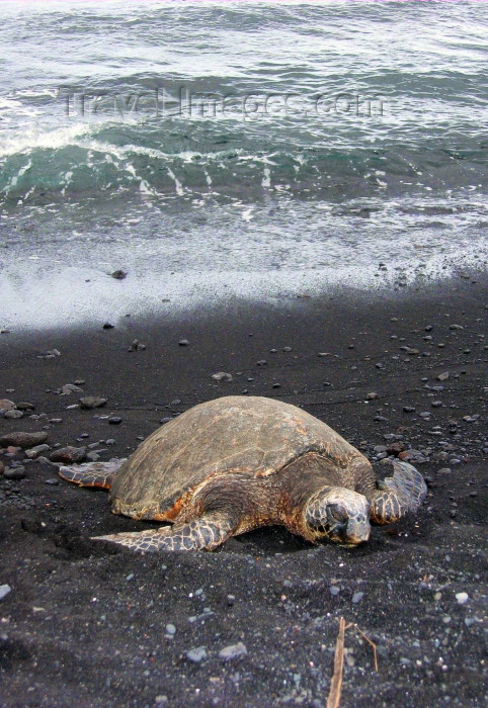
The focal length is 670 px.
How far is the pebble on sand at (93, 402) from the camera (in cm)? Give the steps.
Edges: (79, 403), (106, 403)
True size ≈ 19.9 cm
Apparent size = 106 − 79 = 27 px
Distance = focal length × true size ÷ apparent size = 670 × 19.9 ÷ 27 = 493.8 cm
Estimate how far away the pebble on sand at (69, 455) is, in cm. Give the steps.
Edges: (49, 455), (86, 455)
True size ≈ 22.8 cm
Apparent size = 86 − 49 = 37 px
Distance = focal length × true size ÷ apparent size = 670 × 22.8 ÷ 37 = 412.9 cm
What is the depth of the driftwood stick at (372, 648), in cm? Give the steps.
Edges: (355, 624), (377, 672)
True size ≈ 18.4 cm
Apparent size = √((377 − 355)² + (672 − 624)²) = 53 px
Distance = focal length × true size ÷ apparent size = 670 × 18.4 ÷ 53 = 232.6 cm
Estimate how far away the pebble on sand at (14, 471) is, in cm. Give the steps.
Edges: (3, 474), (26, 471)
True size ≈ 13.3 cm
Apparent size = √((26 − 3)² + (474 − 471)²) = 23 px
Distance = focal length × true size ÷ apparent size = 670 × 13.3 ÷ 23 = 387.4 cm
